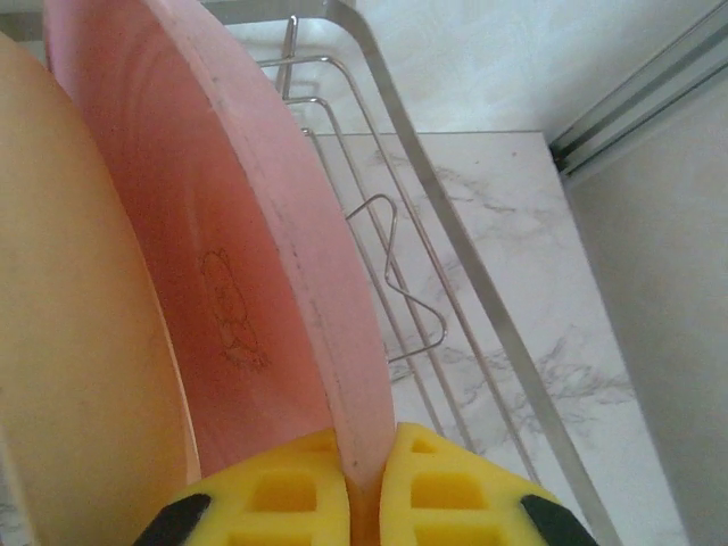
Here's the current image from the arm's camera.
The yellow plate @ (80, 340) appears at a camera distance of 7 cm.
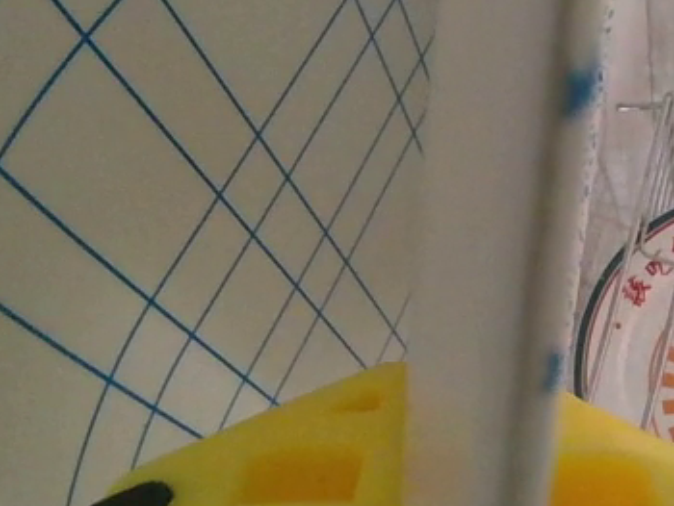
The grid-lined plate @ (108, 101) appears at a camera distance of 11 cm.
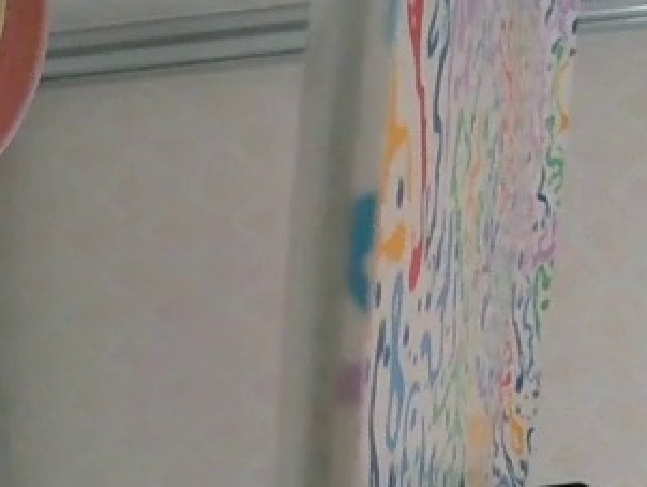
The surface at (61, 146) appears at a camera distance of 71 cm.
